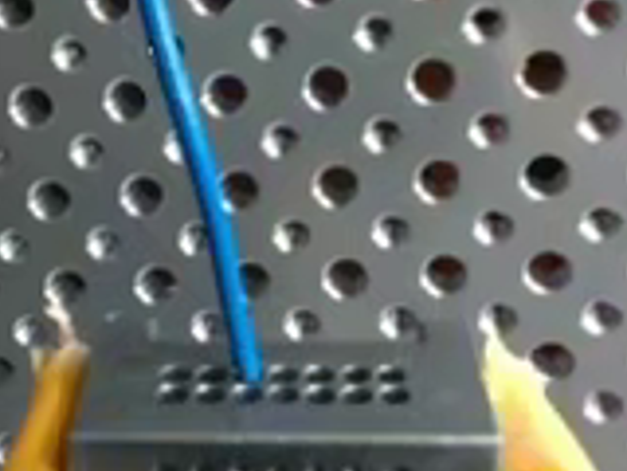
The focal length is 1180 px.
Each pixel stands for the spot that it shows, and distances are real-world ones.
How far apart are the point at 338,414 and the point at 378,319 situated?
0.439ft

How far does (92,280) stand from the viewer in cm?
24.7

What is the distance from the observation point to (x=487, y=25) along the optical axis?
0.724 feet

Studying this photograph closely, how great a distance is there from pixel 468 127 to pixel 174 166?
59mm

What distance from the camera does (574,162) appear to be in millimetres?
225

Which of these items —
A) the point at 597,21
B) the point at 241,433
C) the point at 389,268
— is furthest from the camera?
the point at 389,268

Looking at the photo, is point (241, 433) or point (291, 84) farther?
point (291, 84)

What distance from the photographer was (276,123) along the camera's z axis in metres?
0.229

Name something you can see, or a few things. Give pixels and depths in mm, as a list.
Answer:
- connector (284, 418): 109 mm

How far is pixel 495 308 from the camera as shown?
24.2 centimetres

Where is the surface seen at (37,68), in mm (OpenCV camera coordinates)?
(-55, -33, 231)

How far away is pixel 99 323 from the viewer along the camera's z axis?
25.1 cm

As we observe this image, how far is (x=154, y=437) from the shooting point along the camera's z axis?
4.16 inches

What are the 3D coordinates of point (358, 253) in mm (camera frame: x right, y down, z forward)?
(9, 4, 237)

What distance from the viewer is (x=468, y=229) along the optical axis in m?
0.233

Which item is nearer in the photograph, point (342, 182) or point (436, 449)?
point (436, 449)

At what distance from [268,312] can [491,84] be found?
0.216ft

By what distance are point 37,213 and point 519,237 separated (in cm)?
9.9
